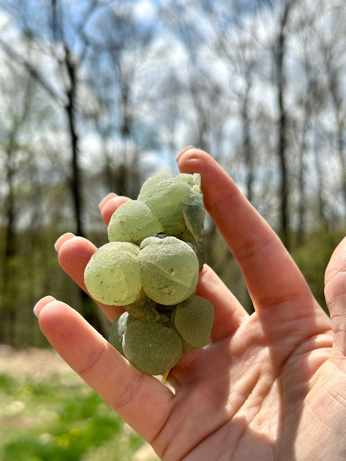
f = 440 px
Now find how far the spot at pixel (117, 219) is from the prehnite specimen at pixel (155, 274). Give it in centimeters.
2.8 cm
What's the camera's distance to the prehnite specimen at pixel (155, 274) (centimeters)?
16.0 cm
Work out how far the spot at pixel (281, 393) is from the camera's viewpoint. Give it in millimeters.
177 mm
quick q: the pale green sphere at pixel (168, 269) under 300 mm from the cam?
yes
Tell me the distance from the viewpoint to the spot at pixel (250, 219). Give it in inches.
8.6 in
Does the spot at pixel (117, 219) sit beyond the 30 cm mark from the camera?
no
